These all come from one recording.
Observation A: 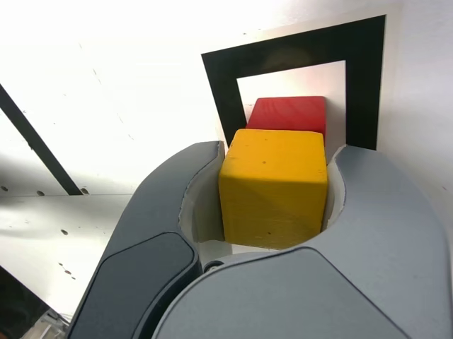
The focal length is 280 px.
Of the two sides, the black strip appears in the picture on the left.
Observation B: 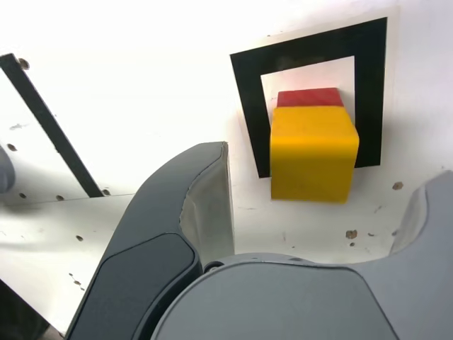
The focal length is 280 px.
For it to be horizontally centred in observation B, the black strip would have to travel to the right.
